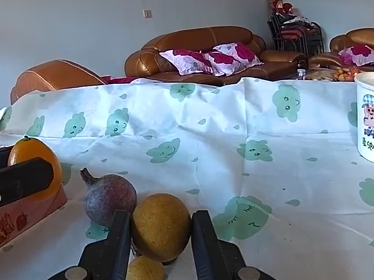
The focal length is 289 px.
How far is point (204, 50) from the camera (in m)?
3.016
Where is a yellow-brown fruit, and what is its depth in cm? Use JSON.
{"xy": [161, 228], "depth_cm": 11.0}
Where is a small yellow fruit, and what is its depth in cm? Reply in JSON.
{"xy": [144, 273], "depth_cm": 17.7}
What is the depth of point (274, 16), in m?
3.755
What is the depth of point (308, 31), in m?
3.462
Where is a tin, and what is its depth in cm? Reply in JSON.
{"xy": [6, 225], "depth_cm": 24.4}
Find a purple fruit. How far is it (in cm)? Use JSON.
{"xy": [109, 200], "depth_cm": 23.6}
